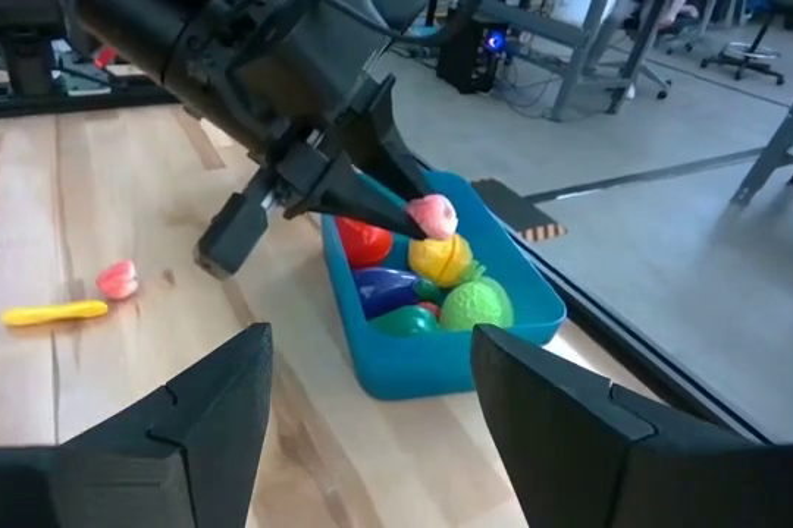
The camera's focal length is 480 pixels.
Which way, right or left, should a helper shove the bright green rounded toy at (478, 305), as seen by the camera, so the gap between it and the gripper shrinks? -> left
Camera's-eye view: which sideways move, left or right, would carry the gripper clear of the bright green rounded toy? -> left
